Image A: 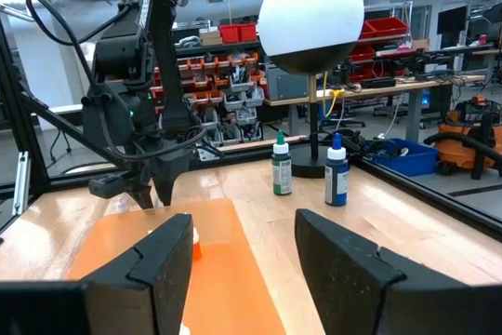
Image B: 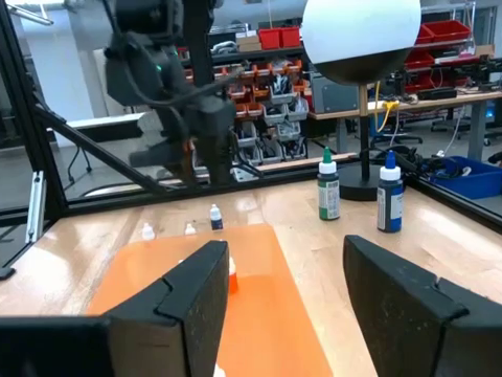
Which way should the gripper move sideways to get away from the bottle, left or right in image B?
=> left
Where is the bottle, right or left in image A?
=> right
